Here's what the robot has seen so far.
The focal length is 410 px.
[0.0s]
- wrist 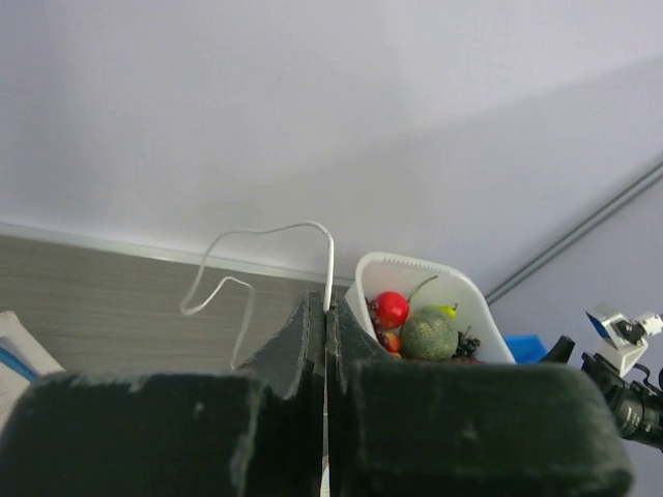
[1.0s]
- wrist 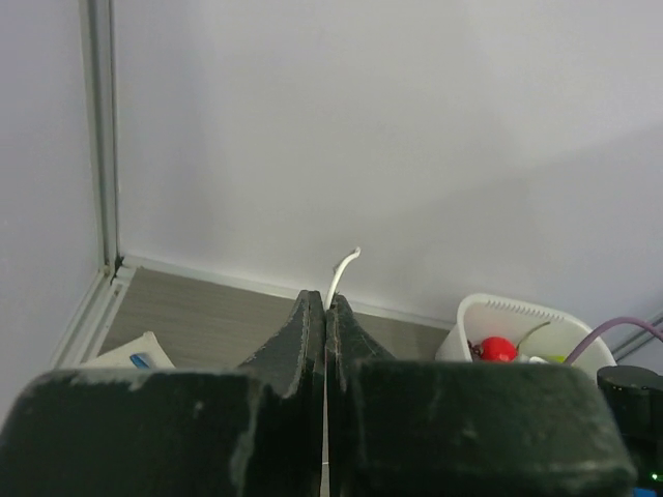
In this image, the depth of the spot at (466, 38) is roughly 526 millimeters.
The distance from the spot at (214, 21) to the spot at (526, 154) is 497 millimeters.
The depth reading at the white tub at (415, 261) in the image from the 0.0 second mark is 863 millimeters.
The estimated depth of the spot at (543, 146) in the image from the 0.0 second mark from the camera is 757 millimeters.
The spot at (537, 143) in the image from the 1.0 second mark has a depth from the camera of 631 millimeters.
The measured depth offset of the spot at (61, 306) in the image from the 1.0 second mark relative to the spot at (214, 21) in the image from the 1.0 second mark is 107 millimeters.
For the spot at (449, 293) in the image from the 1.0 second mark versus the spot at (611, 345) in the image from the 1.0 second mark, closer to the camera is the spot at (449, 293) in the image from the 1.0 second mark.
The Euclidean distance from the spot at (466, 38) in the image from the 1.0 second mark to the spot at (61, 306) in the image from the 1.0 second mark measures 697 millimeters.
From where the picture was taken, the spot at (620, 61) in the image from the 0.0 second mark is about 642 millimeters away.
